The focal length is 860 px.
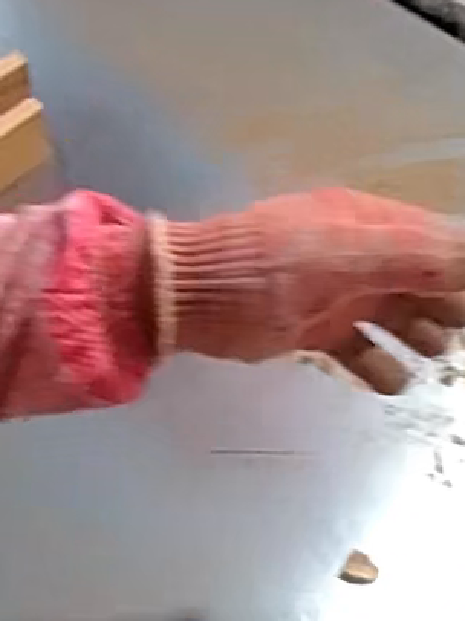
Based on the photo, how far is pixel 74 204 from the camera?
0.354m

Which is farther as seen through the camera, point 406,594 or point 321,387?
point 321,387

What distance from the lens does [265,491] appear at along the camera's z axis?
0.634 m

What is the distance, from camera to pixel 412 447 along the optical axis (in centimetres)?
65.6

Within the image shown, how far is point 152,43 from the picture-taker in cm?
93.5

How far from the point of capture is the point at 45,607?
0.561m

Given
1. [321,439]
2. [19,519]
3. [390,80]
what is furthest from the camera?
[390,80]

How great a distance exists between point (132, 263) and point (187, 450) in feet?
1.048

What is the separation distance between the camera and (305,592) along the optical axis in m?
0.593

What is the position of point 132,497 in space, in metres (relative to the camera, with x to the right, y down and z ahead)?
(-0.073, 0.136, 0.616)

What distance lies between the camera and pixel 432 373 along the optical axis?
695 mm

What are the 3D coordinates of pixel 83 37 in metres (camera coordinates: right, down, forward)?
(-0.155, -0.283, 0.915)

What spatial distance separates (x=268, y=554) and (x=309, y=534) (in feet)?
0.115

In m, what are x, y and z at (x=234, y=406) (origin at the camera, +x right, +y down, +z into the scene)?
(0.002, 0.075, 0.665)

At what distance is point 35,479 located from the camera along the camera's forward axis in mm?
605

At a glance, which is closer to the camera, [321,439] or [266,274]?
[266,274]

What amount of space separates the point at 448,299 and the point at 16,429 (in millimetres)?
338

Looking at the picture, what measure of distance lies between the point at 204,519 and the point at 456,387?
23.2 cm

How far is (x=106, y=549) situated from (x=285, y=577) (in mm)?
128

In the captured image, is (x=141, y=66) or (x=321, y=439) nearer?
(x=321, y=439)

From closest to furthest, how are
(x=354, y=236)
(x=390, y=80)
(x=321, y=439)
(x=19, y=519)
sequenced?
1. (x=354, y=236)
2. (x=19, y=519)
3. (x=321, y=439)
4. (x=390, y=80)

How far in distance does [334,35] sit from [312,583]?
578mm

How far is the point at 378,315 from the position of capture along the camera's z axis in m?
0.428
